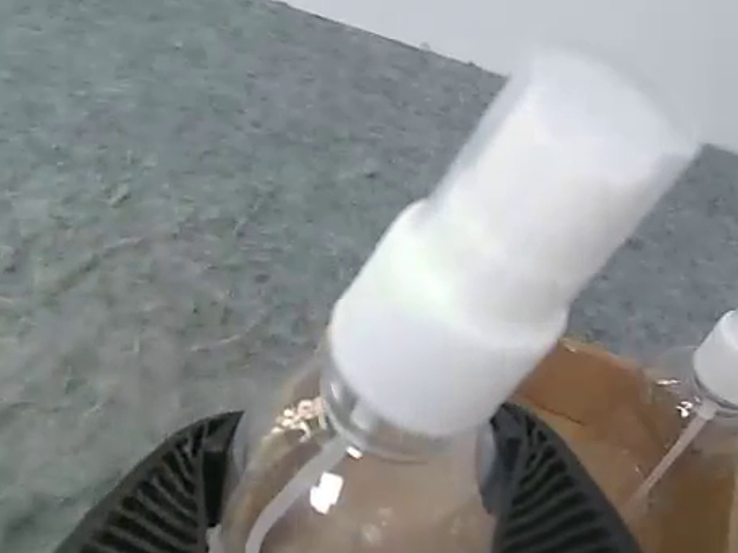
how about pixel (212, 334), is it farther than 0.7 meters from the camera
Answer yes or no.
no
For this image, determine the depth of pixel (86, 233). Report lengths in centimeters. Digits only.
35.9
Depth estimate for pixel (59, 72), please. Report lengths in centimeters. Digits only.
42.8
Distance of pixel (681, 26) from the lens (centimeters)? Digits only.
41.6
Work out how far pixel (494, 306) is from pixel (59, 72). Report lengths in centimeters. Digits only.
41.8
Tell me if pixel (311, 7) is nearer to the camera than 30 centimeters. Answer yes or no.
no
